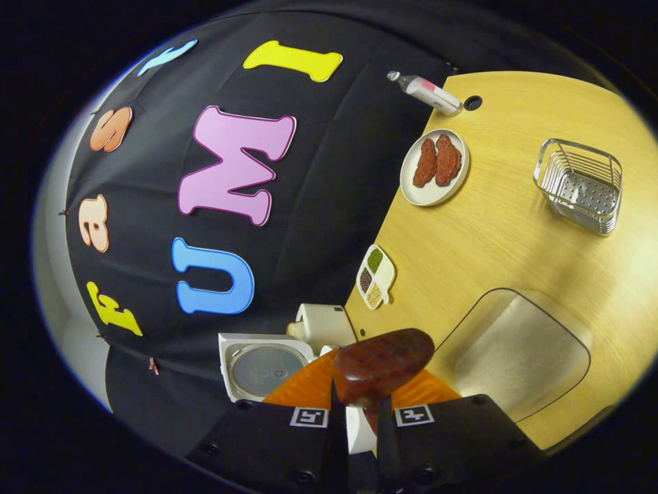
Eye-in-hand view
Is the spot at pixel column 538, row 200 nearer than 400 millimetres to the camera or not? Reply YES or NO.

YES

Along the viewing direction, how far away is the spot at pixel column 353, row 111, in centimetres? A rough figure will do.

54 centimetres

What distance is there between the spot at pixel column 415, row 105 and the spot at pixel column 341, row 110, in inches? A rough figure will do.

10 inches

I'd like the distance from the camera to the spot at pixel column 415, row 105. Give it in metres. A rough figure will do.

0.55 metres

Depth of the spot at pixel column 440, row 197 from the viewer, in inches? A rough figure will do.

15 inches

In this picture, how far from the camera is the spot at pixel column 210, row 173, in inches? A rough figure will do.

21 inches

